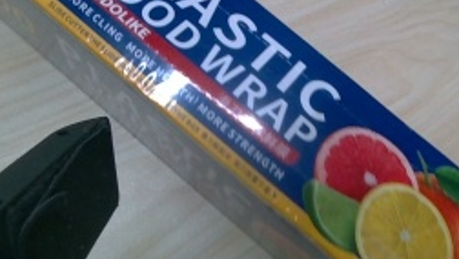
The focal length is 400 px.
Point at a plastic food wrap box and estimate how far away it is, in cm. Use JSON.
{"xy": [254, 117], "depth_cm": 11.7}
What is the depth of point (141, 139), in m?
0.16
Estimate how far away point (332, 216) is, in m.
0.11
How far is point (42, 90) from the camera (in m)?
0.16
